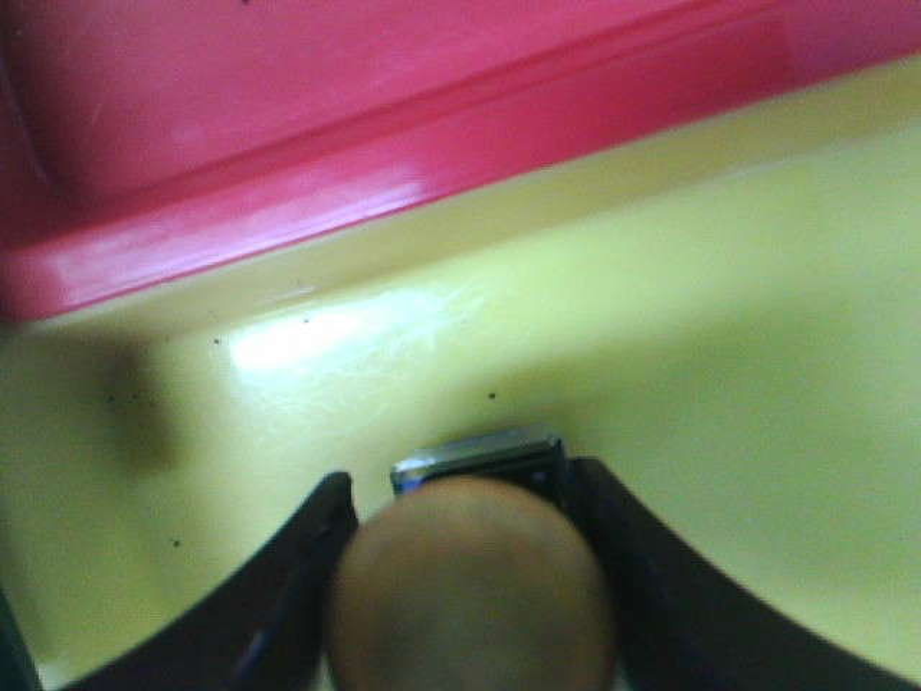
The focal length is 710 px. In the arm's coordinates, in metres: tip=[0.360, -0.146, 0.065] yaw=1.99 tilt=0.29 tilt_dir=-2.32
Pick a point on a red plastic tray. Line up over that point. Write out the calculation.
Red plastic tray: at (183, 137)
Spot straight below the gripper: (474, 523)
Gap right in the image ≈ -0.068 m
Gap up in the image ≈ 0.072 m
Image right, in the arm's axes = (cos(yaw), sin(yaw)) = (cos(1.99), sin(1.99)) = (-0.407, 0.913)
Image up, in the arm's axes = (-sin(yaw), cos(yaw)) = (-0.913, -0.407)
Move = gap right * image right + gap up * image up = -0.068 * (-0.407, 0.913) + 0.072 * (-0.913, -0.407) = (-0.038, -0.091) m
New position = tip + move = (0.360, -0.146) + (-0.038, -0.091) = (0.322, -0.237) m
Length of the move = sqrt((-0.038)^2 + (-0.091)^2) = 0.099 m
Already lined up (within 0.02 m)? 0.099 >= 0.02, so no
